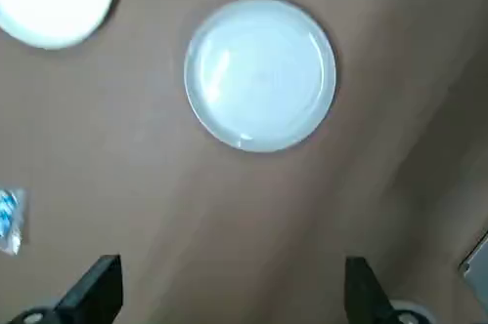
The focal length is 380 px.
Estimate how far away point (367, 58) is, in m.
0.460
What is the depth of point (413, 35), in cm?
44.8
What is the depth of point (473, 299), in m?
0.539
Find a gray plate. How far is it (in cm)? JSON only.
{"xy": [258, 72], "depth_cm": 47.2}
